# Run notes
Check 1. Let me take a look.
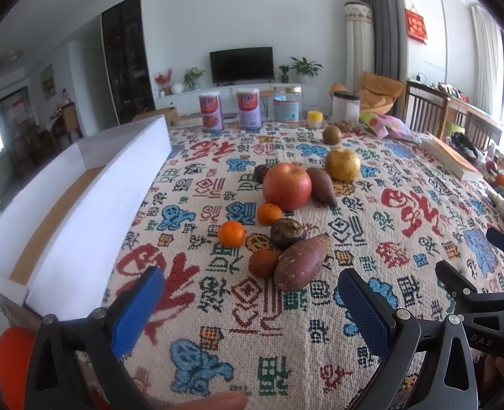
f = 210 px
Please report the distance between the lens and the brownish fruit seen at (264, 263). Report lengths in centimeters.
19.8 cm
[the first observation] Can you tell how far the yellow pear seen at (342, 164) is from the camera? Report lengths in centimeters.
31.2 cm
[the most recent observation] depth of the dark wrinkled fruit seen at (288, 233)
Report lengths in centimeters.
22.7 cm
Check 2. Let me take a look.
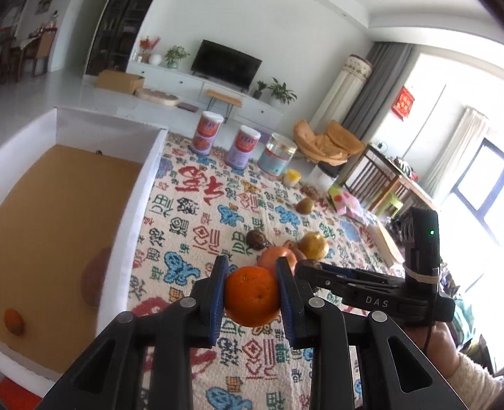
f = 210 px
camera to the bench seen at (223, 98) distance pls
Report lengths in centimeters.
234.1 cm
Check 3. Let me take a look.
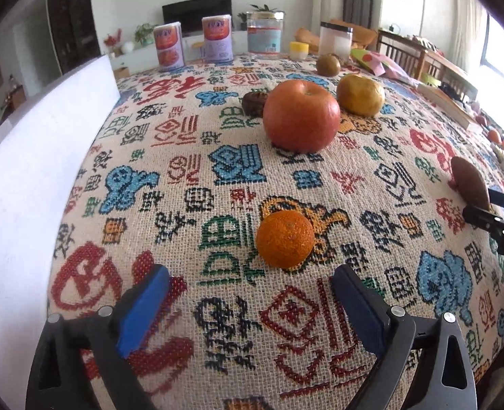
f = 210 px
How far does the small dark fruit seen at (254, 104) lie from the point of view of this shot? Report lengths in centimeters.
20.8 cm
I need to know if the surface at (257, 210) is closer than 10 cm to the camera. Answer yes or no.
No
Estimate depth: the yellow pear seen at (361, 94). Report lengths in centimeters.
20.2 cm
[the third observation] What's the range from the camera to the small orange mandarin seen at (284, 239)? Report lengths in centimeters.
10.3 cm
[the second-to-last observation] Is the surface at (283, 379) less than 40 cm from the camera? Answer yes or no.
Yes
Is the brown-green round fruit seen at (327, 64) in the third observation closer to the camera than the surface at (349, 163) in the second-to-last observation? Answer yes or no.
Yes
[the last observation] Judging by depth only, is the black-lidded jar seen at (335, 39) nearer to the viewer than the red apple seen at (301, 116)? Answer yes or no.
No
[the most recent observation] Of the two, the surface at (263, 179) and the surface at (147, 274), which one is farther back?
The surface at (263, 179)
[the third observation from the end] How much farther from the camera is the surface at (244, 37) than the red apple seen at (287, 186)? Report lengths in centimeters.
192.2 cm
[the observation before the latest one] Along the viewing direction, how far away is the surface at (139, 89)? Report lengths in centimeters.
212.4 cm
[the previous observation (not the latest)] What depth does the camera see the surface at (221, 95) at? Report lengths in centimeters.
241.3 cm
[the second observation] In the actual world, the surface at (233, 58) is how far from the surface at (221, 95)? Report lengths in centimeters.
58.2 cm
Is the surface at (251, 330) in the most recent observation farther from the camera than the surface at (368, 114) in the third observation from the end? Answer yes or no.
No
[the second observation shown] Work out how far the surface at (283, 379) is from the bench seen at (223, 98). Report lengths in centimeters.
266.2 cm
